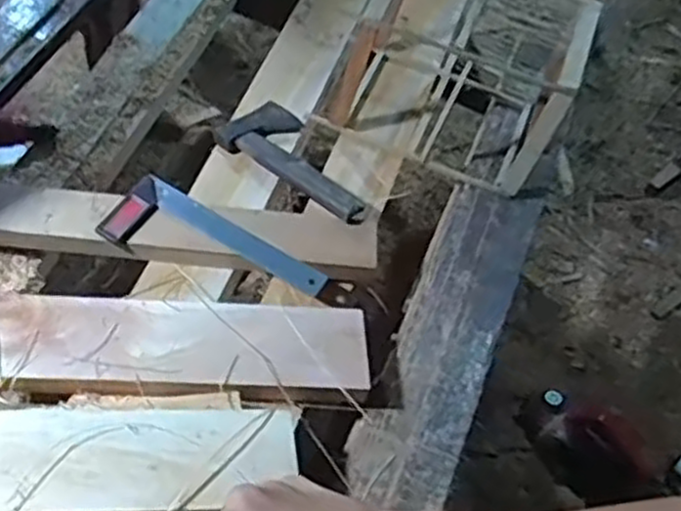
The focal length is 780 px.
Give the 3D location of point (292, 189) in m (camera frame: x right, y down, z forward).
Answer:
(-0.073, -0.097, 1.142)

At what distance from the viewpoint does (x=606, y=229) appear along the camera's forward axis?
6.263 ft

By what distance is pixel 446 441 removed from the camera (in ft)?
3.301

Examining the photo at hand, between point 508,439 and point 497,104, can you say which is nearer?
point 497,104

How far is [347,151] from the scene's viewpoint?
1.245m

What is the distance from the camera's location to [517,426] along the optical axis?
1622 mm

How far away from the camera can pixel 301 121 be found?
4.174 ft

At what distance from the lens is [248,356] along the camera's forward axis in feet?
3.185

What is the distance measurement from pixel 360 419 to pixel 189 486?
10.36 inches

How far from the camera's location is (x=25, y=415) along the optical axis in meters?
0.837

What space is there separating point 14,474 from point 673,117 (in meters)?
1.902

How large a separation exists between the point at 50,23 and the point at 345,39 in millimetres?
532

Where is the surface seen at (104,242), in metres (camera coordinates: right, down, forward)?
(-0.327, -0.018, 1.043)

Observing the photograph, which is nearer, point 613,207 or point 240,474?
point 240,474

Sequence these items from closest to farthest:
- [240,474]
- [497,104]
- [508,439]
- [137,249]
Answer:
[240,474], [137,249], [497,104], [508,439]

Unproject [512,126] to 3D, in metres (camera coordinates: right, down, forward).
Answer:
(0.273, -0.208, 1.316)

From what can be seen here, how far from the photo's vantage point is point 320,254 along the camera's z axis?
1086 mm

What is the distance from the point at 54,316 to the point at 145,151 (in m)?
0.896

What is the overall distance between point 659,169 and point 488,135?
88.7 cm

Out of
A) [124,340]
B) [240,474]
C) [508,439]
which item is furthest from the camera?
[508,439]

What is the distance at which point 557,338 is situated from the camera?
173.5 centimetres

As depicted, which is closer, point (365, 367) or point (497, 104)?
point (365, 367)

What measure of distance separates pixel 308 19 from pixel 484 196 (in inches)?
17.79
